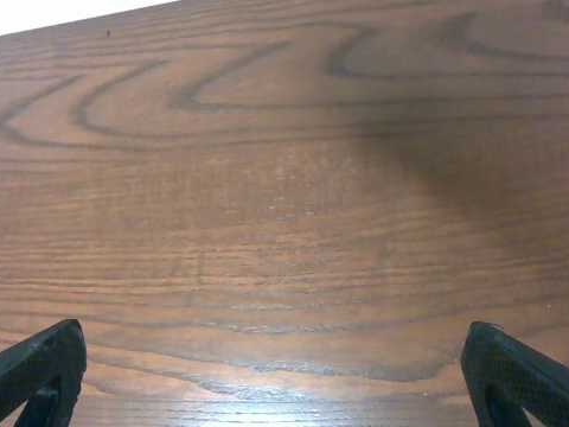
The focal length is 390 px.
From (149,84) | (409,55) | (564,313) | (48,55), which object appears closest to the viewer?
(564,313)

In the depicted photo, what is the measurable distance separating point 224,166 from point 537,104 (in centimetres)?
24.0

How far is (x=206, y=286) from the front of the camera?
11.82 inches

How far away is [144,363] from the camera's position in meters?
0.30

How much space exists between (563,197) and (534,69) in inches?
3.88

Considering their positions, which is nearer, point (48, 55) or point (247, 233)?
point (247, 233)

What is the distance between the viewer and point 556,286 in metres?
0.26

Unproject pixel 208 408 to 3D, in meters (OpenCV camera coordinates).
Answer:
(-0.057, 0.144, 0.282)

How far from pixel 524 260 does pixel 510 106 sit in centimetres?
11.3

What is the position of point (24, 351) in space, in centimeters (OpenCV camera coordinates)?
(-5.1, 2.7, 7.3)

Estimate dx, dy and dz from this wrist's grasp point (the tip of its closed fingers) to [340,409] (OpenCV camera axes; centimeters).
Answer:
(4.2, 10.1, 17.1)

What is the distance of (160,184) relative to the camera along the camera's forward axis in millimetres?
325

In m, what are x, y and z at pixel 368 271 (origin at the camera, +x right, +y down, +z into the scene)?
(0.060, 0.042, 0.281)

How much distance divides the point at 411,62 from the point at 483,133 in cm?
7.9

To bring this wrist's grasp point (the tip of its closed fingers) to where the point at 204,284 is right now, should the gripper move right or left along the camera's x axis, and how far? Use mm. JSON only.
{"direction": "left", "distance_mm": 60}

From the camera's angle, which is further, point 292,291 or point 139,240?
point 139,240

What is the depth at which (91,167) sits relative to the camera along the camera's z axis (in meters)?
0.34

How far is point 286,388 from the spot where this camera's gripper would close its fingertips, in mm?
202

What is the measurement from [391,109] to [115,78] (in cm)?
25.3

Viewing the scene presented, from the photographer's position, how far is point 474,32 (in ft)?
0.99

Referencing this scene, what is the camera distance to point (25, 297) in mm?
328

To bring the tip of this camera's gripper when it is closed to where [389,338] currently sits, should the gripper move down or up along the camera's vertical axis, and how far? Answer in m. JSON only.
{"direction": "down", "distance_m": 0.052}

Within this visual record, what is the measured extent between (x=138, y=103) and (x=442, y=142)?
262mm

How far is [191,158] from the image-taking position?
0.33 meters

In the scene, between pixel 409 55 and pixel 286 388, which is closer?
pixel 286 388

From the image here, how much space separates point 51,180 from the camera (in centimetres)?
34.7

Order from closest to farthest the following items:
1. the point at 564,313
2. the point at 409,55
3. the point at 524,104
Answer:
the point at 564,313
the point at 524,104
the point at 409,55
